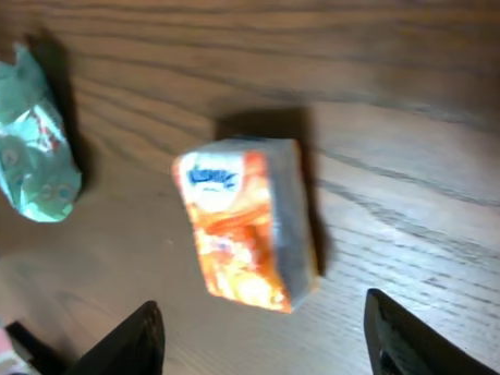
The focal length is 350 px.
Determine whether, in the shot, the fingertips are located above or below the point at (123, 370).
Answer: above
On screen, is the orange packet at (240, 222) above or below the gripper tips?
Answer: above
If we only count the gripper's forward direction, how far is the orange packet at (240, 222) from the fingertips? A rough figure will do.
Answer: 0.05 m
